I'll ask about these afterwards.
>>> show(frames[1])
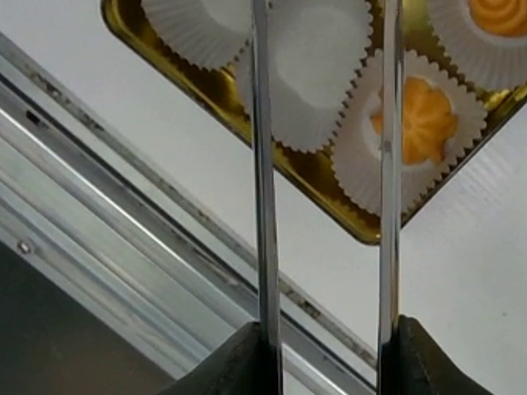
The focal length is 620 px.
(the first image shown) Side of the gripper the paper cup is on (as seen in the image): right
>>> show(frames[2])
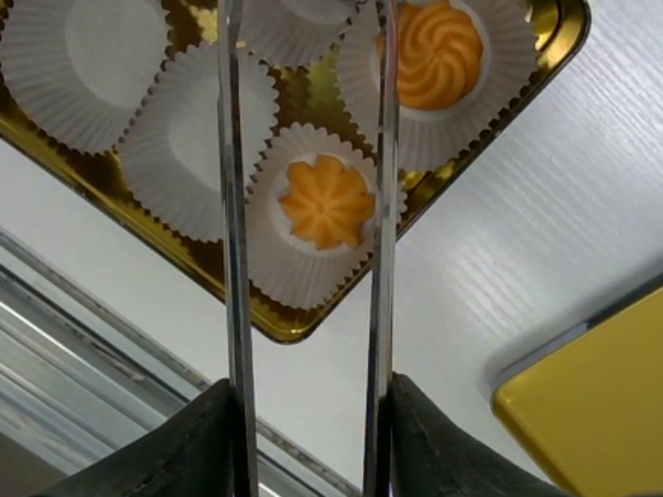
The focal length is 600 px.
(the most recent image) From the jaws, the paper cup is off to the left as seen in the photo.
